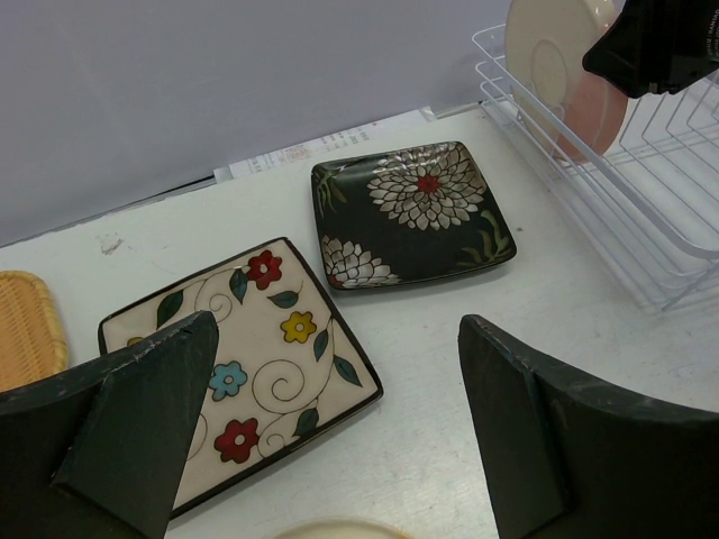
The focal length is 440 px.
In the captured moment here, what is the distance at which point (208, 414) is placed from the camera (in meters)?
0.380

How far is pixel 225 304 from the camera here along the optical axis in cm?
44.6

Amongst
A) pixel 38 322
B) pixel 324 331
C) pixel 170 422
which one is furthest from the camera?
pixel 38 322

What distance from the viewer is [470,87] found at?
651mm

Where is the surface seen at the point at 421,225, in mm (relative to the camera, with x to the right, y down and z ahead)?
(78, -54, 487)

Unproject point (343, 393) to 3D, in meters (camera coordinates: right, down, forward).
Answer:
(-0.007, 0.102, 0.376)

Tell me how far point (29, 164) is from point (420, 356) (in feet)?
1.617

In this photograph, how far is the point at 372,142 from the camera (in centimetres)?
60.3

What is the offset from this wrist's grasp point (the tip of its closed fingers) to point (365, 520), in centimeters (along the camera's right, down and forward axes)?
(1.6, 16.9, 18.0)

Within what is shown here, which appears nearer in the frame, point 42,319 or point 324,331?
point 324,331

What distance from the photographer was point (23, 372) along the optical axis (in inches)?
16.32

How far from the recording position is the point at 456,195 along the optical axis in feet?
1.659

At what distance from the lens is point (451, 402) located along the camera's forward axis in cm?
37.8

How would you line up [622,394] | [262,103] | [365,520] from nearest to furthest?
[622,394] < [365,520] < [262,103]

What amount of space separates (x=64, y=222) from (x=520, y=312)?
0.573 m

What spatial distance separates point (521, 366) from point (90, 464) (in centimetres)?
8.7

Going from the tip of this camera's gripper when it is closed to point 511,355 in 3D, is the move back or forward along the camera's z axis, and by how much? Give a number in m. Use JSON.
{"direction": "back", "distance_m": 0.047}

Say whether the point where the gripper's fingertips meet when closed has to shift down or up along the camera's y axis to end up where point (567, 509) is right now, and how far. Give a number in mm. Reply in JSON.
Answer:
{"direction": "down", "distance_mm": 23}

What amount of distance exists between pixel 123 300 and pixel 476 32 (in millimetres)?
555

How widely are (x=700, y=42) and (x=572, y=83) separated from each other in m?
0.136

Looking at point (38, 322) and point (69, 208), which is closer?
point (38, 322)

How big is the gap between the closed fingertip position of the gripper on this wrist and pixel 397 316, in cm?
28.9

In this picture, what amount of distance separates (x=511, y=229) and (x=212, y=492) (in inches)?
15.21

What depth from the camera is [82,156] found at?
52.4cm

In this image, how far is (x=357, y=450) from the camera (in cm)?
36.1

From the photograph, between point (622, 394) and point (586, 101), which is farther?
point (586, 101)

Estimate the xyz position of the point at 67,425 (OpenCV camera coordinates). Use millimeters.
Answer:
(-48, 26, 74)
